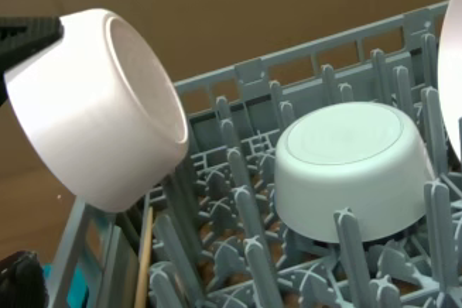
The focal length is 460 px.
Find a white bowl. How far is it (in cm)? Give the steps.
Pixel: (352, 158)
Opposite edges: (276, 177), (430, 166)
Apparent size = √((430 − 276)² + (177 − 166)²) = 154 px
Real size ≈ 10.0 cm
Distance = focal length × real size / apparent size = 460 × 10.0 / 154 = 29.9 cm
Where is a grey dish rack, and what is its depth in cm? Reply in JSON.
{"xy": [232, 239], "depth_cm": 35.2}
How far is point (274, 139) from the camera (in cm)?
49.5
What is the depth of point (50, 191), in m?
0.56
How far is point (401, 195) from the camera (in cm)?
27.9
